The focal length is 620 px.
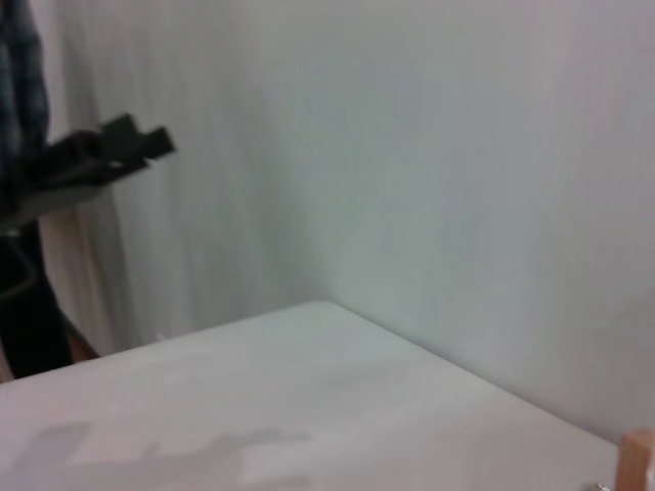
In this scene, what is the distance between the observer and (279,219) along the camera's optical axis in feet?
3.10

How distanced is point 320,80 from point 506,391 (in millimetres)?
432

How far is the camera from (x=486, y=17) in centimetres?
55.5

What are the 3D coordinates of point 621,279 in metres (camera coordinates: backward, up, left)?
(-0.500, -0.026, -0.230)

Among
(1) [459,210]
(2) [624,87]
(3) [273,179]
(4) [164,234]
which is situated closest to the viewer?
(2) [624,87]

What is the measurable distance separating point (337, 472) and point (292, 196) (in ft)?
1.53

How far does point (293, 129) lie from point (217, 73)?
0.24 m

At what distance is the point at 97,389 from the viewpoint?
0.66 meters

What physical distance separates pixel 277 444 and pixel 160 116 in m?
0.88

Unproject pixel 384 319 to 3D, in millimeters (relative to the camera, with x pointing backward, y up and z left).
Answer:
(-779, -91, -63)

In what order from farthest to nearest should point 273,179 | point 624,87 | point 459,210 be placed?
point 273,179 > point 459,210 > point 624,87

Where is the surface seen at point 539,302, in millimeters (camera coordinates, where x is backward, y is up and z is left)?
(-572, -51, -188)

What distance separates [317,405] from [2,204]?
35.5 centimetres

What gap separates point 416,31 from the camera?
63.0 centimetres

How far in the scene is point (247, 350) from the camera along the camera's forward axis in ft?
2.43

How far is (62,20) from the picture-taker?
1.68m

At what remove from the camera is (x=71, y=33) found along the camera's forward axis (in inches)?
64.63

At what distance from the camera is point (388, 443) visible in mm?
553

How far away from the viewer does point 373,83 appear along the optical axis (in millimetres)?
701

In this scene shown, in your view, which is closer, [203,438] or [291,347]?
[203,438]

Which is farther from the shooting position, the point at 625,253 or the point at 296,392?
the point at 296,392

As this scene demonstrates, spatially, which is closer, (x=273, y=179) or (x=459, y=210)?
(x=459, y=210)

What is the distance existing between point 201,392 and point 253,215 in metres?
0.41
